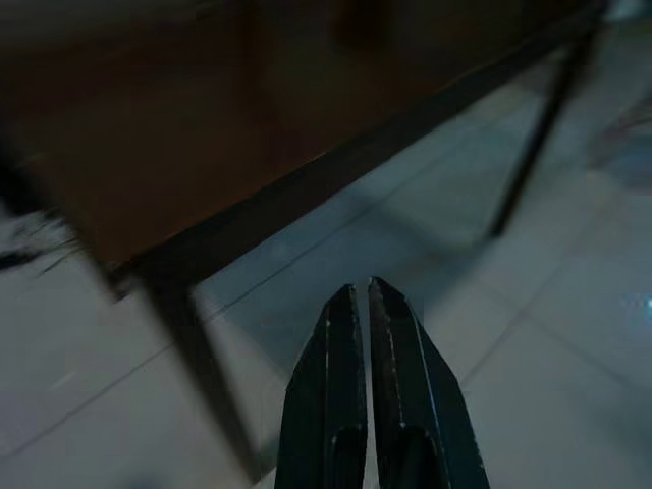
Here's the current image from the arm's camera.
closer to camera: pixel x=332, y=342 or pixel x=633, y=393?
A) pixel x=332, y=342
B) pixel x=633, y=393
Answer:
A
closer to camera: pixel x=449, y=448 or pixel x=485, y=351?
A) pixel x=485, y=351
B) pixel x=449, y=448
Answer:
B
closer to camera: pixel x=328, y=383 or pixel x=139, y=259?
A) pixel x=139, y=259
B) pixel x=328, y=383
Answer:
B
Not the pixel distance, the real one: how far is pixel x=449, y=448 from pixel x=139, y=259?
A) 27cm
B) 44cm
Answer:
A
For this image, determine the depth of pixel x=532, y=299.
A) 106cm
B) 67cm
Answer:
A
